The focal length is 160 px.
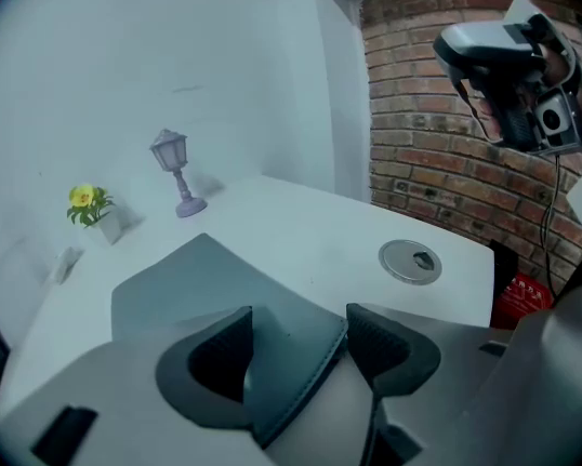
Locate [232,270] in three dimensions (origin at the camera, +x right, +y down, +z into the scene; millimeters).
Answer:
(-58, 37, 154)

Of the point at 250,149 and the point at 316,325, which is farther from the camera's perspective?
the point at 250,149

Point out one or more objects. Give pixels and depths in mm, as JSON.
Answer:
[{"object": "notebook", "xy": [200, 283], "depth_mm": 145}]

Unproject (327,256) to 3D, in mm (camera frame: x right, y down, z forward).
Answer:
(39, 26, 171)

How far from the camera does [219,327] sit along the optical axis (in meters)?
0.064

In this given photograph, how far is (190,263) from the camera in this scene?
0.559 feet

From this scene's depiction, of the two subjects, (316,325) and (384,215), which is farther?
(384,215)

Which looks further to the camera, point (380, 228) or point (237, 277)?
point (380, 228)

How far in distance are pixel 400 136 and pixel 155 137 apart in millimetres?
737

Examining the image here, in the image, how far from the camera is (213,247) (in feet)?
0.622

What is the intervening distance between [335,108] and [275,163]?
0.889 feet

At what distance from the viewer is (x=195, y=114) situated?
347 mm

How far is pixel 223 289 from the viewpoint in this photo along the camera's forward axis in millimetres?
136

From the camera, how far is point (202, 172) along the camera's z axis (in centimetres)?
42.7

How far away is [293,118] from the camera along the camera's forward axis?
20.00 inches

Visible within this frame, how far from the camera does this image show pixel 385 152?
0.507 m

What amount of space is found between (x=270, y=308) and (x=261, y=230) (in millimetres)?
129

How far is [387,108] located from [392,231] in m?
0.521
